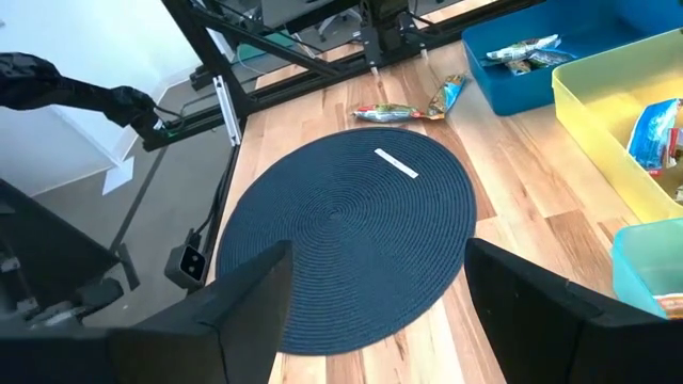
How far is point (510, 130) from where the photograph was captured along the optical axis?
1.589 feet

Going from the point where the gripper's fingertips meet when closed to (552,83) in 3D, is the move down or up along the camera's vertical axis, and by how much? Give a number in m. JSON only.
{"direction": "up", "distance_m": 0.159}

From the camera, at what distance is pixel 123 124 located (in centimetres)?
76.3

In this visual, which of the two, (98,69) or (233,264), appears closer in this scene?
(233,264)

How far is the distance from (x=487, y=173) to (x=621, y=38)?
331 millimetres

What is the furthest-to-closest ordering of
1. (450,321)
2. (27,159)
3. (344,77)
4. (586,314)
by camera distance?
1. (27,159)
2. (344,77)
3. (450,321)
4. (586,314)

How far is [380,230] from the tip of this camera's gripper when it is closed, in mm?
336

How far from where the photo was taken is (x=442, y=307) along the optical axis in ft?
1.149

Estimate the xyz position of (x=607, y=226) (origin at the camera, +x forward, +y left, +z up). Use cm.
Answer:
(34.8, -26.5, -3.5)

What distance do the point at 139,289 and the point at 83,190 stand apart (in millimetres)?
1511

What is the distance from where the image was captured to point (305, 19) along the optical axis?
100.4 cm

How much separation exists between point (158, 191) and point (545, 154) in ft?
7.913

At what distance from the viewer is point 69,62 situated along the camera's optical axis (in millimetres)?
2697

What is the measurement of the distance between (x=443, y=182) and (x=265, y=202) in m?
0.280

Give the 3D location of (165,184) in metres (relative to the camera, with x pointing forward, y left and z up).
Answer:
(2.342, 1.233, 0.056)

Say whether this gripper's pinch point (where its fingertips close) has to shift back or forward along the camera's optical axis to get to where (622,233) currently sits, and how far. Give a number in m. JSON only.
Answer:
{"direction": "forward", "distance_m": 0.166}

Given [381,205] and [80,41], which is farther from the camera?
[80,41]

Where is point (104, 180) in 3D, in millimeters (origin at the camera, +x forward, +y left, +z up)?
(2705, 1920, 90)

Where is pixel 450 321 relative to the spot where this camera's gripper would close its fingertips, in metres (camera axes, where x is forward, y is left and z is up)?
(0.229, -0.091, -0.109)

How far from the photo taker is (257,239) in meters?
0.508

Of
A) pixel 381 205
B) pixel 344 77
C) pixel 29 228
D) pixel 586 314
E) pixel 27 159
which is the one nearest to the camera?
pixel 586 314

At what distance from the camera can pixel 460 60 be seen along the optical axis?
646mm

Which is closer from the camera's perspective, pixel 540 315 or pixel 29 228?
pixel 540 315

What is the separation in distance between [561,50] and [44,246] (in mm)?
2248

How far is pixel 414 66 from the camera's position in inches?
27.05

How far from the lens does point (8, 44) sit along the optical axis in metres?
2.330

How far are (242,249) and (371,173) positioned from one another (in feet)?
0.723
